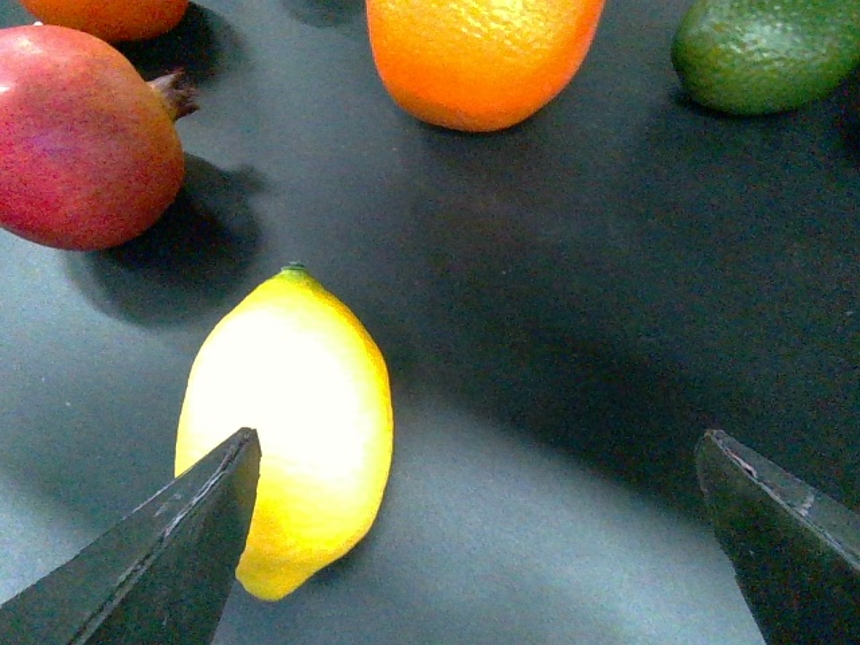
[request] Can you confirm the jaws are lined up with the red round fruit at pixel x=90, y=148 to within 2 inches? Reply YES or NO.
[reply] NO.
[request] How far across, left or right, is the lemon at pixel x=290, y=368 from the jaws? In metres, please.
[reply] Left 0.043 metres.
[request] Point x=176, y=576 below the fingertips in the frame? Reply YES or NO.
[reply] YES.
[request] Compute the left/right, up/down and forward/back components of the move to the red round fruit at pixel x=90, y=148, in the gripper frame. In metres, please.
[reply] Left 0.122 metres, up 0.033 metres, forward 0.108 metres.
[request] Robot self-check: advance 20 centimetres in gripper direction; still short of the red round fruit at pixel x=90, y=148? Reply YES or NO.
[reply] NO.
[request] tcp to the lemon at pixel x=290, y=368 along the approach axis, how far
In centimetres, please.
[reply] Roughly 3.8 centimetres.
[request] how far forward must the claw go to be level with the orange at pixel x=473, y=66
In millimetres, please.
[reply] Roughly 138 millimetres.
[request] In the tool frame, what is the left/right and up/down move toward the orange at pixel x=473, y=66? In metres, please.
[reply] Right 0.008 metres, up 0.056 metres.
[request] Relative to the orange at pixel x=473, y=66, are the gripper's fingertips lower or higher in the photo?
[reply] Lower.
